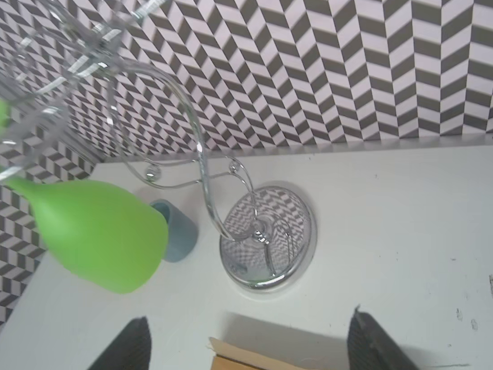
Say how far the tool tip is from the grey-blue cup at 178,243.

38.6 centimeters

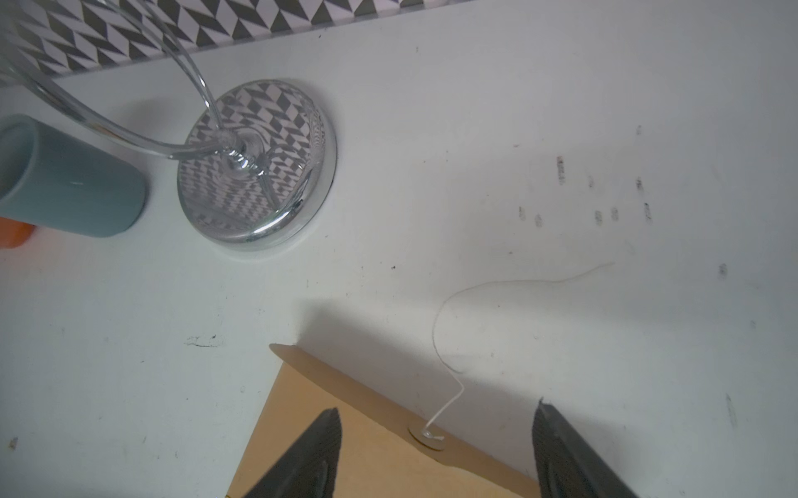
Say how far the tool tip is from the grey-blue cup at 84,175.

33.3 centimeters

